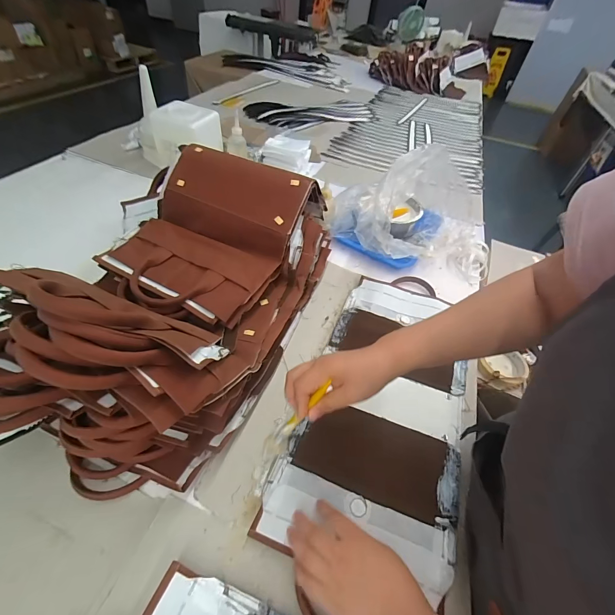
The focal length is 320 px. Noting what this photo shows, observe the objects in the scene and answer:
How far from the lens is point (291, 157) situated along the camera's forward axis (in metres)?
1.004

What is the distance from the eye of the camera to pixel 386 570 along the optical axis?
321mm

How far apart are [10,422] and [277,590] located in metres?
0.359

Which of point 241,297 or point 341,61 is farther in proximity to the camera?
point 341,61

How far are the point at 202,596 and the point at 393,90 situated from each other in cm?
236.3

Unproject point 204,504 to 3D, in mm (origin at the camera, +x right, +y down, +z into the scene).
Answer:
(-135, 259, 426)

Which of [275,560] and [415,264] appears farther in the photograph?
[415,264]

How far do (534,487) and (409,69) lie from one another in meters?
2.352

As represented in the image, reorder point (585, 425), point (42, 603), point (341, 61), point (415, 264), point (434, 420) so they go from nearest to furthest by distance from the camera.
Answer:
point (585, 425), point (42, 603), point (434, 420), point (415, 264), point (341, 61)

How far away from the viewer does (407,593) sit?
304 millimetres

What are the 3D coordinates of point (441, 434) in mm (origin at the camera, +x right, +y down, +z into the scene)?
(210, 200, 509)

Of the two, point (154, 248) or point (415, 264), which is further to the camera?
point (415, 264)

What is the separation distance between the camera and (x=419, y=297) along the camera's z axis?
70.1 cm

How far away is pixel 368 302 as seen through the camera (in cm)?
68.8

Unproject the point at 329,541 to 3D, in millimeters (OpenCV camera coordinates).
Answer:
(24, 248, 343)

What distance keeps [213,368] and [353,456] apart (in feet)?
0.810

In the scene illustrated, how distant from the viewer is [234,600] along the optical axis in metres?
0.356

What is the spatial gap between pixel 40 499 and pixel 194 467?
0.620ft

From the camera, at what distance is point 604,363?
0.626ft

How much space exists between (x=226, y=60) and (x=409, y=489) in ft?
7.976

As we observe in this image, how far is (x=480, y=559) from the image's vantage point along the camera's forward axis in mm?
366

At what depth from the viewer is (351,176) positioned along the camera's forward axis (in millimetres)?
1102

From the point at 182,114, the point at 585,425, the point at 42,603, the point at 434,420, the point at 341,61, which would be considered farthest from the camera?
the point at 341,61
